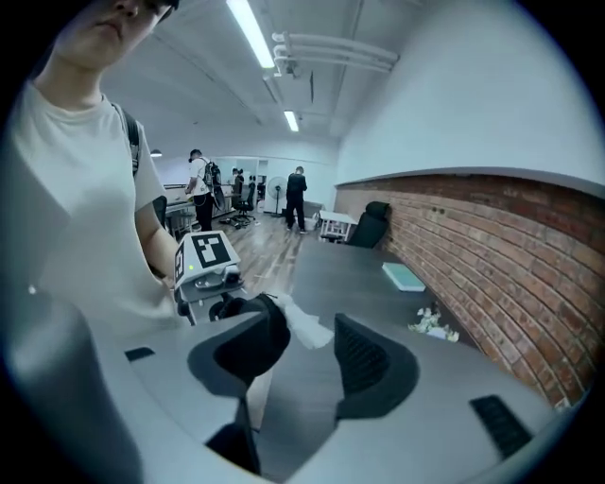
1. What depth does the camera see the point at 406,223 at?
It's about 40.1 in away.
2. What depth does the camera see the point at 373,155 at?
It's about 58.0 in away.
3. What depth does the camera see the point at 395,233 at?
It's about 45.1 in away.
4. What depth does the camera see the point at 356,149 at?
It's about 86.1 in away.
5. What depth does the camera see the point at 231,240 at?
It's about 105.5 in away.
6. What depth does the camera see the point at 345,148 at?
It's about 125.3 in away.
